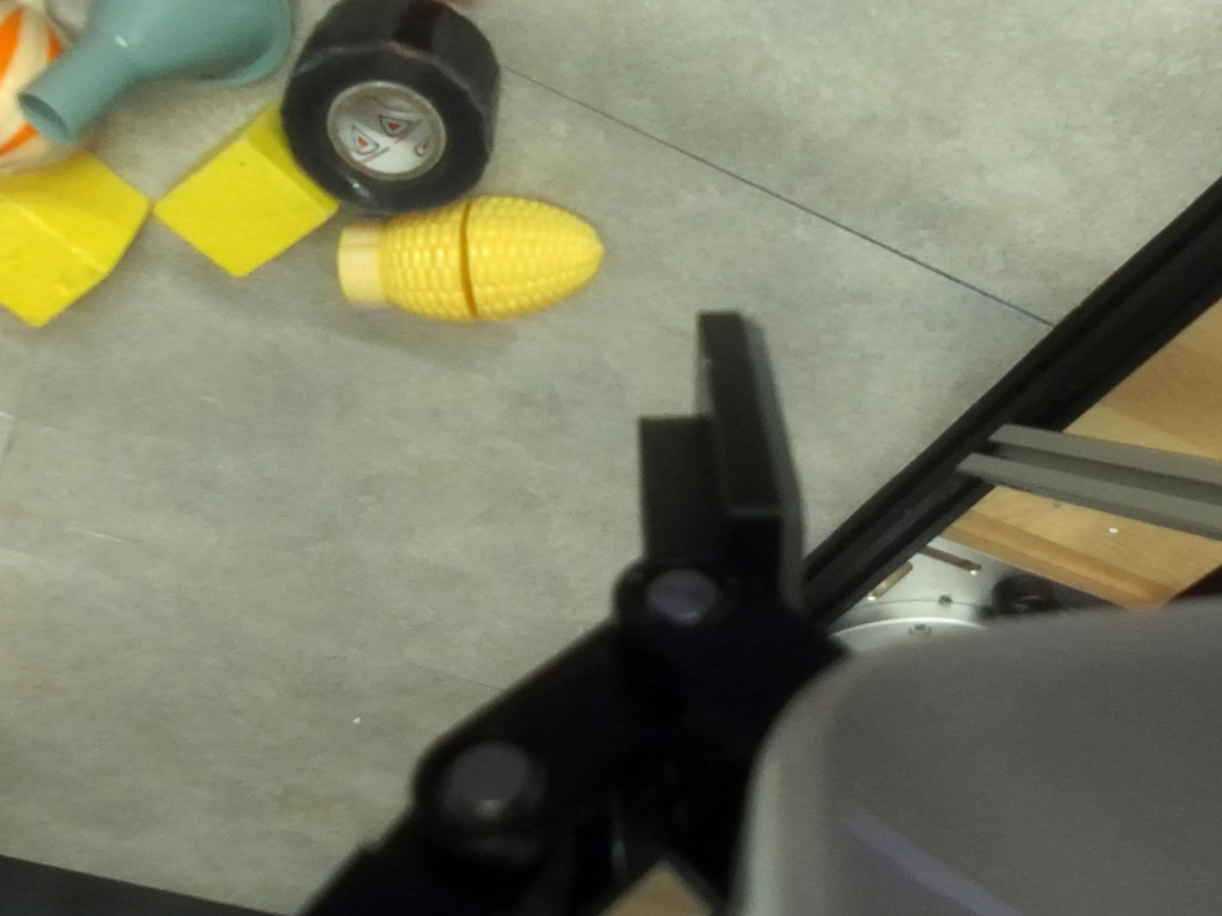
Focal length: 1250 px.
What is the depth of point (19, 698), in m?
0.622
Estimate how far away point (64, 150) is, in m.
0.336
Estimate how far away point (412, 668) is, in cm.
58.8
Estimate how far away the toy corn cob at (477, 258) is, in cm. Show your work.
Physical size ≈ 8.0 cm
Opposite edges: (337, 258), (602, 258)
Size in the image = 602 − 337 = 265 px
Distance from the camera = focal length × physical size / size in the image = 1250 × 8.0 / 265 = 37.7 cm
